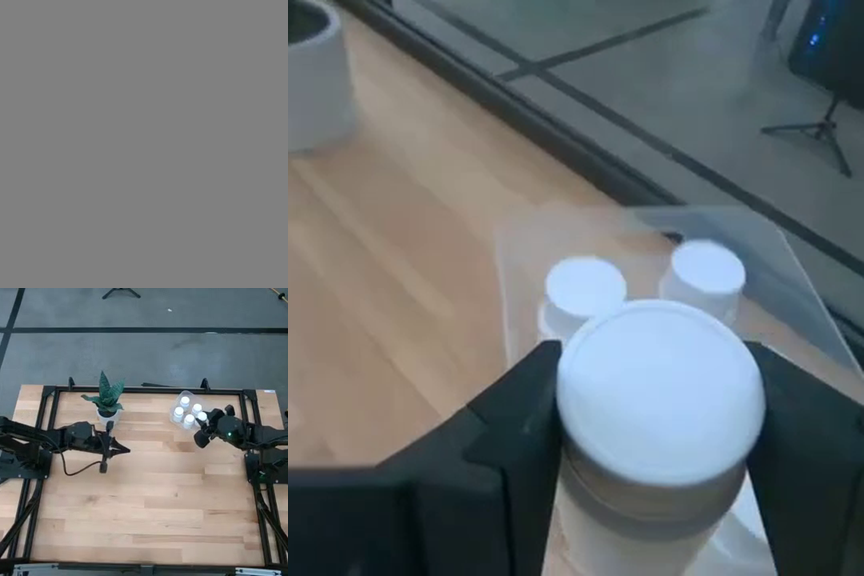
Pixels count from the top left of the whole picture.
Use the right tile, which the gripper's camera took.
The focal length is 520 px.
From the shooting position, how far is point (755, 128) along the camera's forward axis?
2.244 m

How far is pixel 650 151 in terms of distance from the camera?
2.022m

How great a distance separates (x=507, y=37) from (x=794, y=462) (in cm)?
273.7

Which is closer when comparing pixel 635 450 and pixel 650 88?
pixel 635 450

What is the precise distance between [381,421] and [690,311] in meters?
0.203

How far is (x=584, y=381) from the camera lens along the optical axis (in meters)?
0.088

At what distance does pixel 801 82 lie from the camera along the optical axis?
2.598 meters

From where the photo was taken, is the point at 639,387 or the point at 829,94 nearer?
the point at 639,387

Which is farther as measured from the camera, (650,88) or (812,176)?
(650,88)

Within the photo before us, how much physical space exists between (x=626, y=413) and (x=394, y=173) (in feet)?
1.104

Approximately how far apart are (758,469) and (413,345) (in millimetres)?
230

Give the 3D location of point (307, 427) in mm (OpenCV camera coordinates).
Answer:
(-126, 66, 246)

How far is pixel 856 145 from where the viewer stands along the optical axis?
2.257 metres

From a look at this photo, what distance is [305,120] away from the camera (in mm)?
363

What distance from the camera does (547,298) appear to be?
0.220 meters

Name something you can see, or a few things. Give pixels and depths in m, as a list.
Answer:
- white cap (659, 393): 0.086 m

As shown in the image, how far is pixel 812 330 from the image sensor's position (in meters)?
0.317

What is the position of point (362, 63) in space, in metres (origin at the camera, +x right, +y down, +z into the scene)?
(-0.191, -0.201, 0.467)
